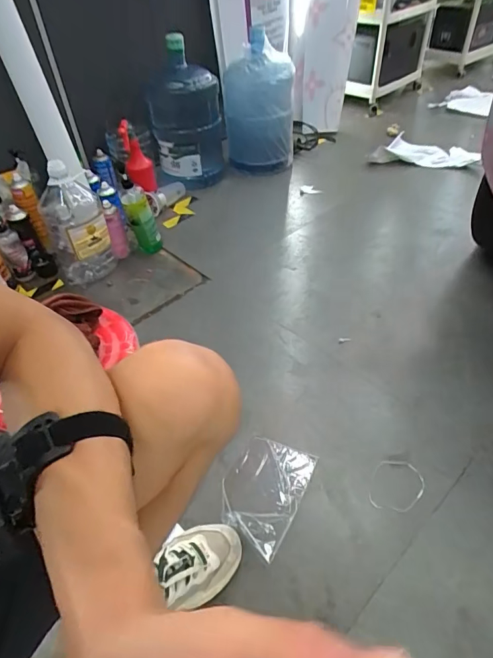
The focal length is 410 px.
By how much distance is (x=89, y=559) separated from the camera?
0.197 metres

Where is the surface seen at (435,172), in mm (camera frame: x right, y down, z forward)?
(777, -644, 1707)

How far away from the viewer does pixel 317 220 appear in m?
1.449

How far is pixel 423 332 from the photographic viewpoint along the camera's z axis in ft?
3.256

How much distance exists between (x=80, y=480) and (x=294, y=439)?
25.58 inches

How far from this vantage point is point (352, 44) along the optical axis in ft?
7.352

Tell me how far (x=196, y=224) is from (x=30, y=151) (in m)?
0.551

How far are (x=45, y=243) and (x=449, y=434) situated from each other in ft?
3.863

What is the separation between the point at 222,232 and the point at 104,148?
544 millimetres

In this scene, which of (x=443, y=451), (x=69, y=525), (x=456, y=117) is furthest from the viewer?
(x=456, y=117)

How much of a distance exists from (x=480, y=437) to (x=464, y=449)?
40 millimetres

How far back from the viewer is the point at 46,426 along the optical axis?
0.864ft

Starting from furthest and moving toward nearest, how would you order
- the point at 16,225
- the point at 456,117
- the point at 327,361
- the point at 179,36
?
the point at 456,117 → the point at 179,36 → the point at 16,225 → the point at 327,361

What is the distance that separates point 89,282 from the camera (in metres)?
1.232

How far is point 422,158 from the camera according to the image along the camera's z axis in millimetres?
1746

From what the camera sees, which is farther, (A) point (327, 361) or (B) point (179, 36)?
(B) point (179, 36)

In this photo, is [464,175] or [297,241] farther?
[464,175]

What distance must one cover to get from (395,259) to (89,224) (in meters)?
0.906

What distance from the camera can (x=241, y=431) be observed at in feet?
2.816

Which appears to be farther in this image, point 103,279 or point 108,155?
point 108,155

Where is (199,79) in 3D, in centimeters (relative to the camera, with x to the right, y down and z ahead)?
(-16.5, -87.4, 145.5)

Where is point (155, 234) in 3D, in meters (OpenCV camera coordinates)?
(-0.286, -0.295, 1.298)

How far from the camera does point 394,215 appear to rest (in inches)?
56.54
